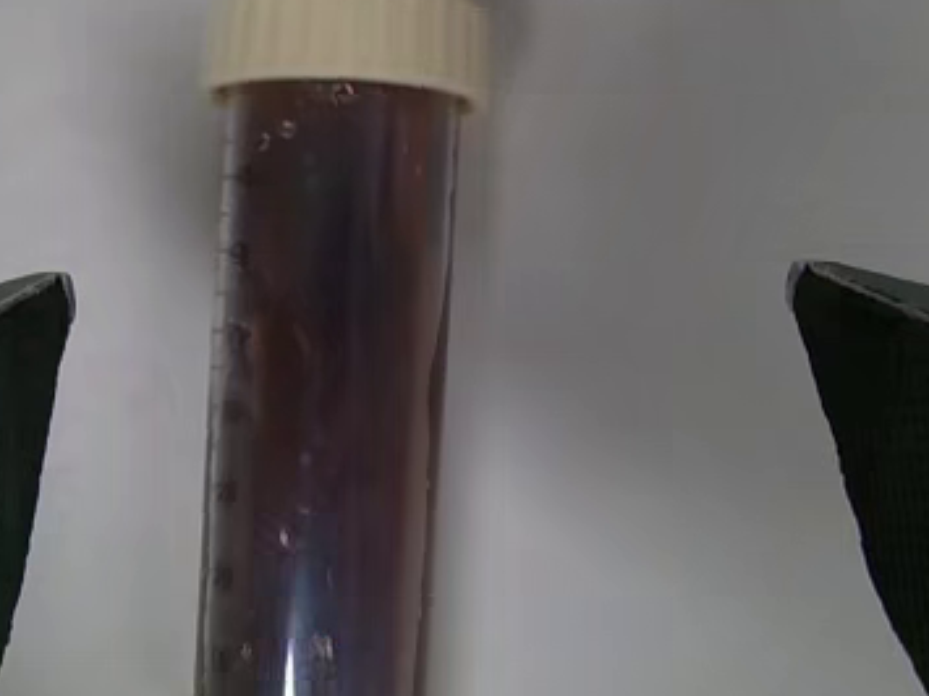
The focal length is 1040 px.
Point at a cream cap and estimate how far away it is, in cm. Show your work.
Location: (380, 30)
Edges: (212, 30), (484, 43)
Apparent span = √((484 − 212)² + (43 − 30)²) = 272 px
True span ≈ 3.3 cm
Depth = focal length × true span ÷ apparent span = 1040 × 3.3 ÷ 272 = 12.6 cm
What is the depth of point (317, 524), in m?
0.119
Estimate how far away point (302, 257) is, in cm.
11.9
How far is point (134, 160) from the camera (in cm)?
14.2
